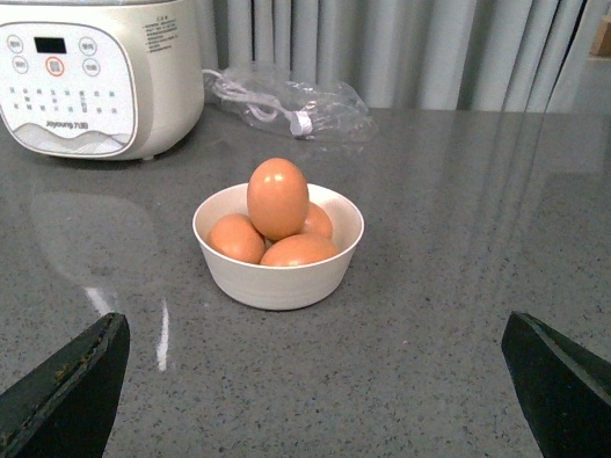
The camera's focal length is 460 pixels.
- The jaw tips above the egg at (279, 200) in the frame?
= no
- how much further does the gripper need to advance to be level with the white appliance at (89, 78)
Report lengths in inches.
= 14.7
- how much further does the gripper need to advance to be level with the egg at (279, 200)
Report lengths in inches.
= 7.7
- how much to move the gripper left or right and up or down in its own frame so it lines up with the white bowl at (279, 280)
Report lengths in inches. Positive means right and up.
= (-0.1, -4.0)
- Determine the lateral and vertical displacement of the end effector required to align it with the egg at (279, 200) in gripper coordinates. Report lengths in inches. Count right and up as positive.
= (-0.1, -2.8)
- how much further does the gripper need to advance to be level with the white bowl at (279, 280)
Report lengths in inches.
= 5.9
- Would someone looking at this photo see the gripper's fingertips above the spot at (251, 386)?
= yes
